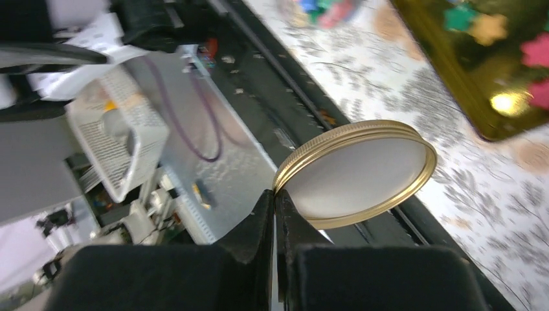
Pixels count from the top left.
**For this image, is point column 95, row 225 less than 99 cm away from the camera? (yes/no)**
No

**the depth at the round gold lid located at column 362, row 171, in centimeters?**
14.3 cm

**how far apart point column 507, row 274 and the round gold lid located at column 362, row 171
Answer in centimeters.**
27.6 cm

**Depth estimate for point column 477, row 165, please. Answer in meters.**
0.281 m

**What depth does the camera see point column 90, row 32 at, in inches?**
15.6 in

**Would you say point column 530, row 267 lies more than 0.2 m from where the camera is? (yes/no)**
Yes

